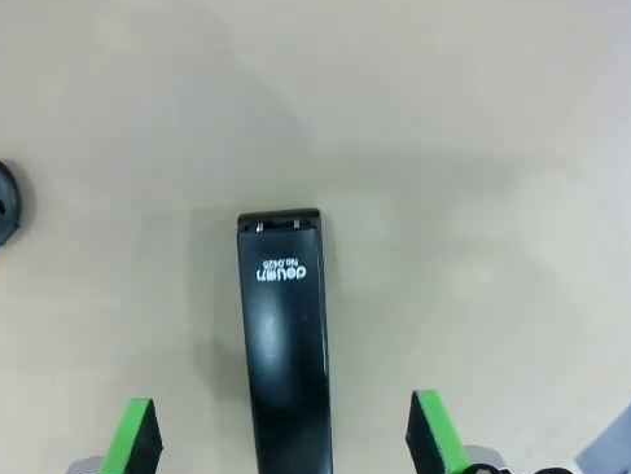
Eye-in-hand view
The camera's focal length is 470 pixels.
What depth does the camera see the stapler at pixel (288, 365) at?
That's 15 cm.

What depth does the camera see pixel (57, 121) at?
That's 17 cm.

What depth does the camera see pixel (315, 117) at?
That's 18 cm.

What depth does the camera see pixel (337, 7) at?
That's 17 cm.

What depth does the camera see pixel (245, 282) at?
That's 15 cm.

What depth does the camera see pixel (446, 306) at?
That's 20 cm.

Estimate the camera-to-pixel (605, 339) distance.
Close to 21 cm.

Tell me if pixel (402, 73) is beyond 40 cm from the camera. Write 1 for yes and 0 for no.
0

